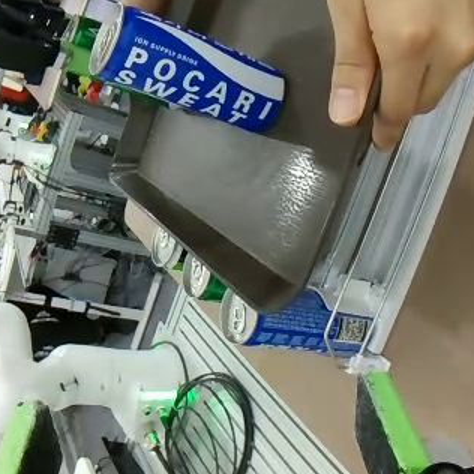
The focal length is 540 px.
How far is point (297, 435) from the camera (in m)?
0.758
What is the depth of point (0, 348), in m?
0.818
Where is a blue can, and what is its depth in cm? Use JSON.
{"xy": [144, 53], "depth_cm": 32.8}
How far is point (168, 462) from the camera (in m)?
0.985
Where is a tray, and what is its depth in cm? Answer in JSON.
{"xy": [254, 203], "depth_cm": 41.5}
